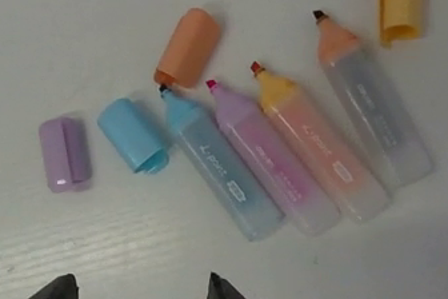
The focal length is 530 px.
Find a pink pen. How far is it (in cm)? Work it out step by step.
Pixel: (295, 190)
Edges: (210, 80), (325, 230)
Apparent span = sqrt((325 - 210)^2 + (230 - 80)^2) = 189 px
Actual span: about 10.4 cm
Distance = focal length * actual span / apparent span = 530 * 10.4 / 189 = 29.2 cm
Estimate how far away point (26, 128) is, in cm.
33.1
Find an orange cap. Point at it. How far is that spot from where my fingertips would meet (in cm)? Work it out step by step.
Where the fingertips would meet: at (139, 289), depth: about 14.9 cm
Orange cap: at (194, 40), depth: about 28.6 cm
Forward = object depth - fingertip depth = 28.6 - 14.9 = 13.7 cm
Right of the fingertips: about 2.5 cm
Down from the fingertips: about -11.9 cm
Distance = sqrt(forward^2 + right^2 + down^2) = sqrt(13.7^2 + 2.5^2 + (-11.9)^2) = 18.3 cm
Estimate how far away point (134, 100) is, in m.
0.313
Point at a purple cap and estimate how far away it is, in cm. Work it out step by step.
Pixel: (60, 134)
Edges: (59, 117), (71, 190)
Apparent span = sqrt((71 - 59)^2 + (190 - 117)^2) = 74 px
Actual span: about 4.3 cm
Distance = focal length * actual span / apparent span = 530 * 4.3 / 74 = 30.8 cm
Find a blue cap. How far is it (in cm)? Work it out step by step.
Pixel: (126, 126)
Edges: (110, 104), (160, 170)
Apparent span = sqrt((160 - 110)^2 + (170 - 104)^2) = 83 px
Actual span: about 4.7 cm
Distance = focal length * actual span / apparent span = 530 * 4.7 / 83 = 30.0 cm
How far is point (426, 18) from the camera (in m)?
0.272
